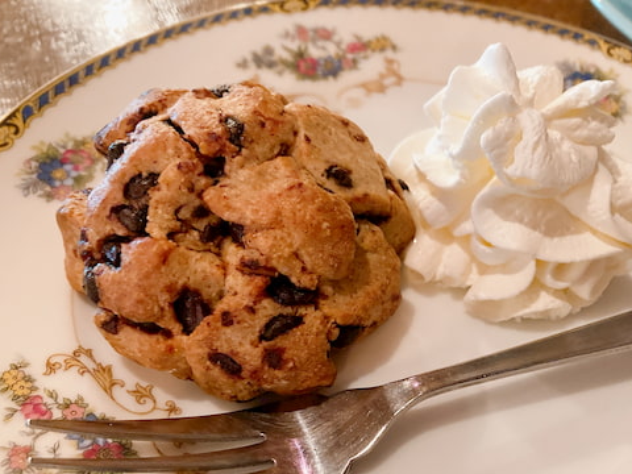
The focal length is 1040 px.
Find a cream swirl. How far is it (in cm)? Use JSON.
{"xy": [523, 191], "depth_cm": 21.0}
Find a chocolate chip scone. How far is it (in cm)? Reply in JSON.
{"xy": [237, 238], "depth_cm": 19.8}
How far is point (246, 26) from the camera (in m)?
0.275
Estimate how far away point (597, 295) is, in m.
0.221
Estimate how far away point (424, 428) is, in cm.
20.3
